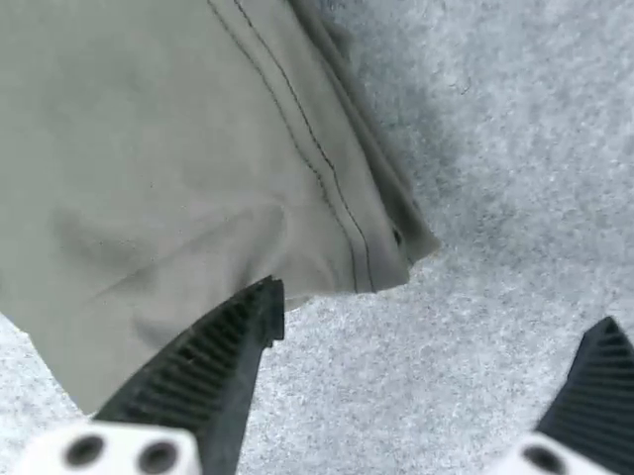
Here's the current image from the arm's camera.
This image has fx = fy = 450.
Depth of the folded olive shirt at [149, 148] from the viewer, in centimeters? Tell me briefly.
Approximately 16.3 centimetres.
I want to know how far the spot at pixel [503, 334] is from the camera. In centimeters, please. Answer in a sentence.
It's about 19.6 centimetres away.
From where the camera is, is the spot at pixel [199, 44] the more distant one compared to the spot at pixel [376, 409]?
no
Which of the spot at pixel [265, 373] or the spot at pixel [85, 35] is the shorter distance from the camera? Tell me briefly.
Going with the spot at pixel [85, 35].
